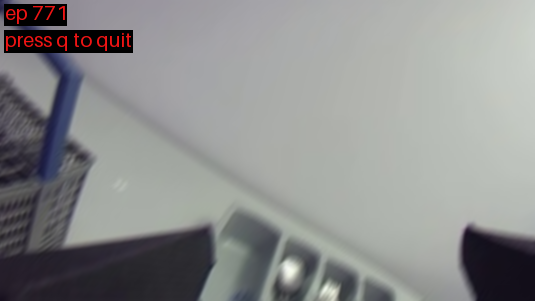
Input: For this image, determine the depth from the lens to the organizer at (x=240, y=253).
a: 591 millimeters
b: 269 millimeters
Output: a
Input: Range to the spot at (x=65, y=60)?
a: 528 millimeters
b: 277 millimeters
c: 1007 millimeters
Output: b
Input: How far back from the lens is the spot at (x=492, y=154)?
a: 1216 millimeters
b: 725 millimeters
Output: b
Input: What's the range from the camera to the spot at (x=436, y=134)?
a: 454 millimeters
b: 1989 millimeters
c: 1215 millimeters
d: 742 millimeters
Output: d
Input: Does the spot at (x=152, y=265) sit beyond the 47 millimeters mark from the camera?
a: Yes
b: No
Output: a
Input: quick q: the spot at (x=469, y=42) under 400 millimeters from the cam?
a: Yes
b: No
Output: b
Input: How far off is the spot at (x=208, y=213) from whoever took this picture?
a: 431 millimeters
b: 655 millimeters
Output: b
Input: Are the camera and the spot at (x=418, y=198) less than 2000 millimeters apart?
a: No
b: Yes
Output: b
